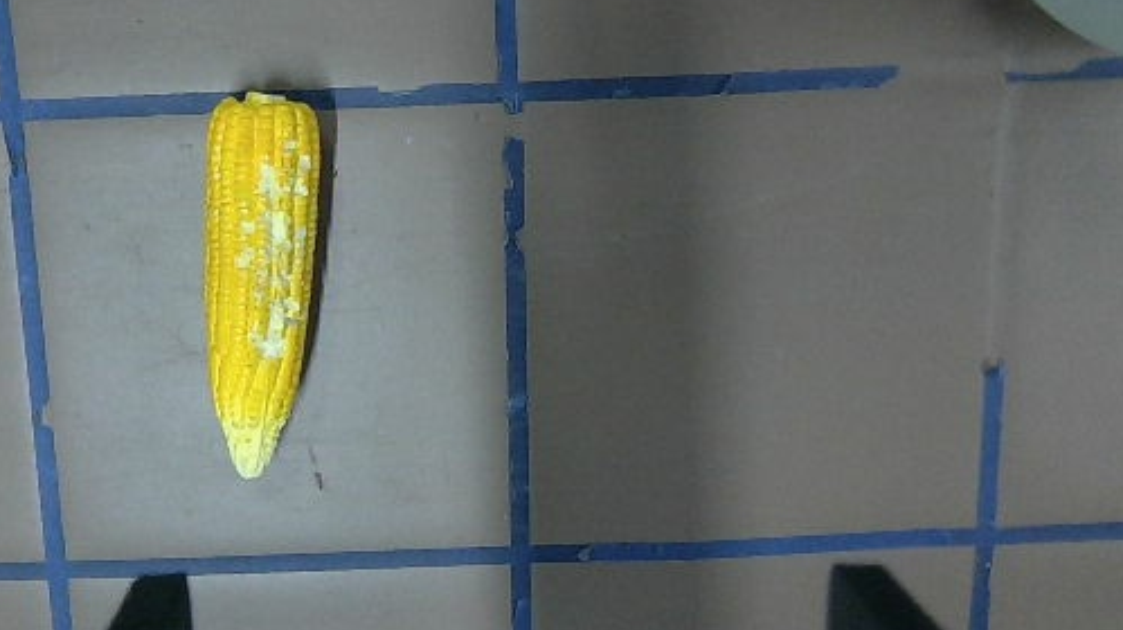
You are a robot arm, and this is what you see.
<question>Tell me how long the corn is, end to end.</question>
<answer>17.8cm</answer>
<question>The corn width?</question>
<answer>4.6cm</answer>
